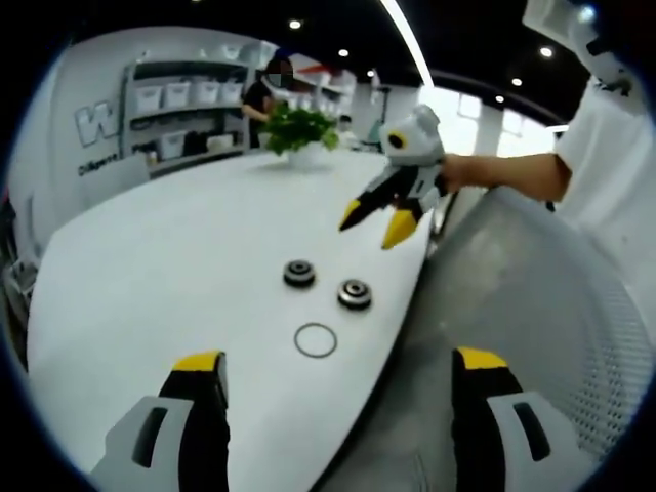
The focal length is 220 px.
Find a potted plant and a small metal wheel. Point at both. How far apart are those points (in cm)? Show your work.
Potted plant: at (299, 132), depth ~ 78.7 cm
Small metal wheel: at (354, 294), depth ~ 25.4 cm
Difference across the image ~ 56.3 cm
Depth difference = 78.7 - 25.4 = 53.3 cm
Total distance = sqrt(difference across the image**2 + depth difference**2) = sqrt(56.3**2 + 53.3**2) = 77.5 cm
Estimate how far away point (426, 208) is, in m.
0.24
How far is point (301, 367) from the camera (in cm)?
18.7
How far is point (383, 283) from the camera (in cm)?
30.5
